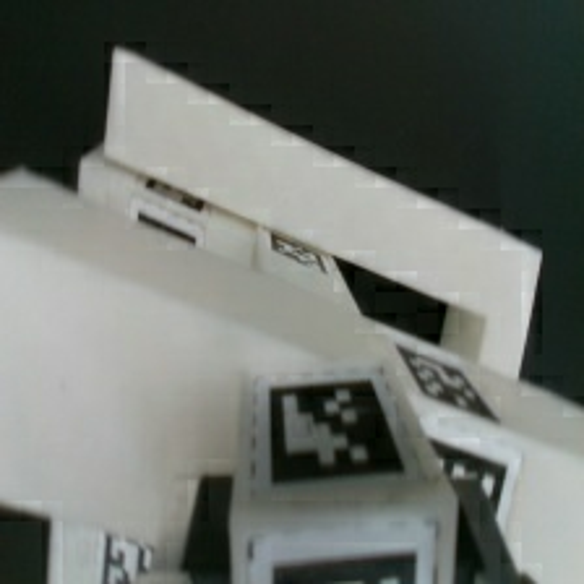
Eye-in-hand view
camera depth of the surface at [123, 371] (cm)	8.4
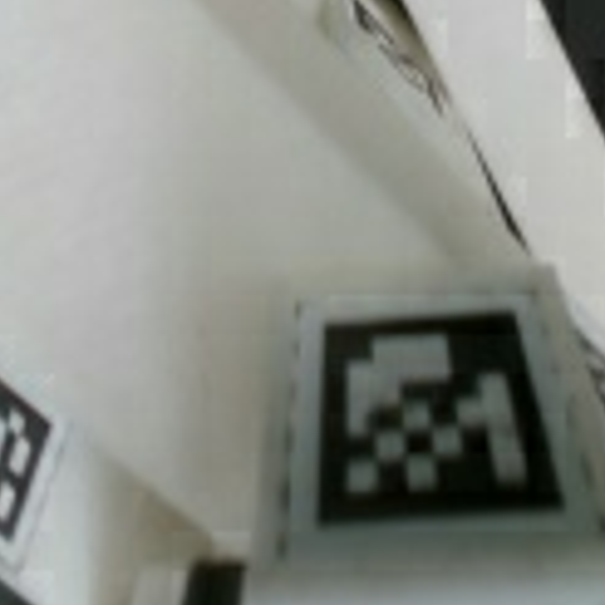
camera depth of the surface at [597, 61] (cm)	17.6
